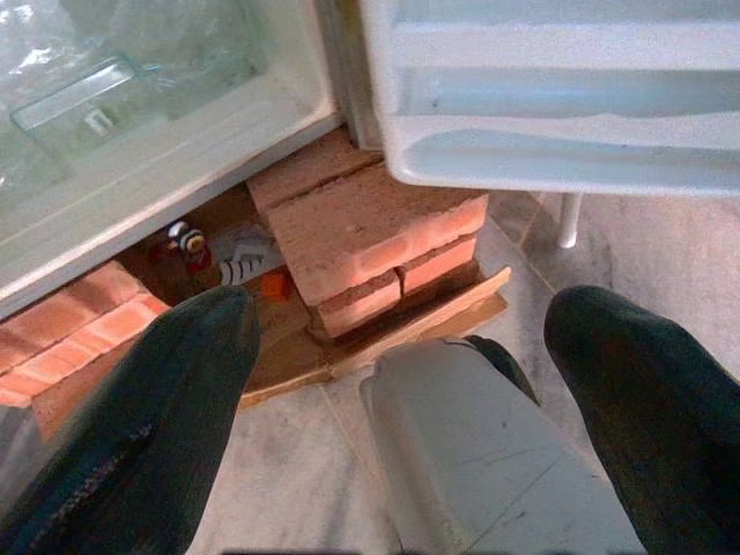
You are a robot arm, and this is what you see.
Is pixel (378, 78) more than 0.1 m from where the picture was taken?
Yep
